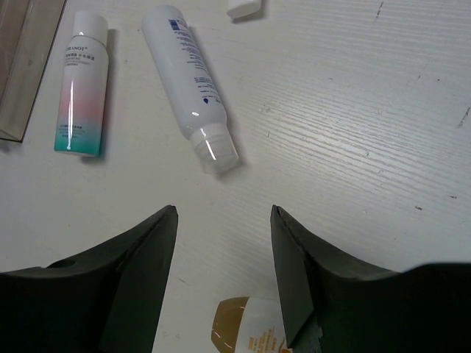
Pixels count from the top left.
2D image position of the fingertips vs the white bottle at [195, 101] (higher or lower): Lower
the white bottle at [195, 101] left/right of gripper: Left
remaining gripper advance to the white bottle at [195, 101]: 12.0 centimetres
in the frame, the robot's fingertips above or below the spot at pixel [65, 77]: Below
